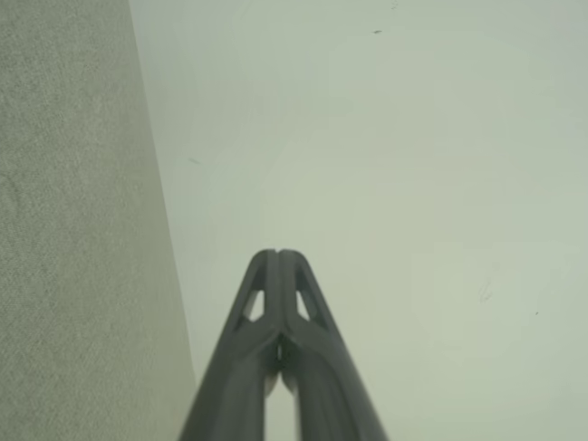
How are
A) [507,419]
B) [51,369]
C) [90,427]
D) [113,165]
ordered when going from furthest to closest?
[507,419], [113,165], [90,427], [51,369]

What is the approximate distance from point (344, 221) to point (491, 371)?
0.352 m

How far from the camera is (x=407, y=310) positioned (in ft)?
2.163

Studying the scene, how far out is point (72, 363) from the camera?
240 mm

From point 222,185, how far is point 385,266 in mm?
256

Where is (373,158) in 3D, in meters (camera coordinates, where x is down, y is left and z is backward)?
(-0.078, -0.100, -0.573)

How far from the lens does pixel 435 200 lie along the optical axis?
58.8cm

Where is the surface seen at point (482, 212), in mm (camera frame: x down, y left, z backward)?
(-10, -245, -592)

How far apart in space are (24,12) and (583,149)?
1.938 feet

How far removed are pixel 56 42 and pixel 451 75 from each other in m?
0.436

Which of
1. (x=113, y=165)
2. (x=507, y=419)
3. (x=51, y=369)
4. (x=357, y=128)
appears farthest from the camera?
(x=507, y=419)

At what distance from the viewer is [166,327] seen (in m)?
0.457

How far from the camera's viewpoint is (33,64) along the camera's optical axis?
20.6 cm

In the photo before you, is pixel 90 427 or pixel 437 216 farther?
pixel 437 216

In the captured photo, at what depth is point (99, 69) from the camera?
0.288m

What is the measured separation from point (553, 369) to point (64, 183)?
0.744 metres

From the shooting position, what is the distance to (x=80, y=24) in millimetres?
259

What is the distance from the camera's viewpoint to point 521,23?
504 millimetres

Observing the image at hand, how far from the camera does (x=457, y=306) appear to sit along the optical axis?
654 mm

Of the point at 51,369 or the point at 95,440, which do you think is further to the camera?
the point at 95,440

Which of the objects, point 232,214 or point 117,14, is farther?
point 232,214

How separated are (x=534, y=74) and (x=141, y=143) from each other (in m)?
0.439

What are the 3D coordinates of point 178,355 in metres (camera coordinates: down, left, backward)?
(0.161, 0.138, -0.508)
